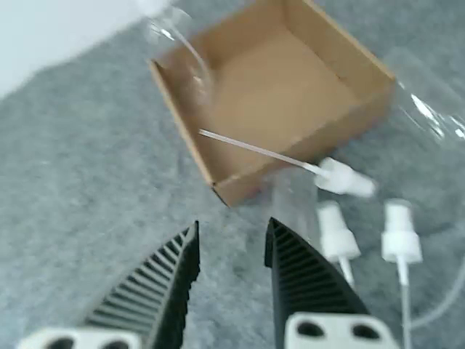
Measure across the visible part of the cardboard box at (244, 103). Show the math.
True span ≈ 15.3 cm
Edges: (184, 138), (355, 41)
Span in pixels = √((355 − 184)² + (138 − 41)²) = 197 px
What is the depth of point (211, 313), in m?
0.243
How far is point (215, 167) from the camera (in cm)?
29.6
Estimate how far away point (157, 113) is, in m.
0.348
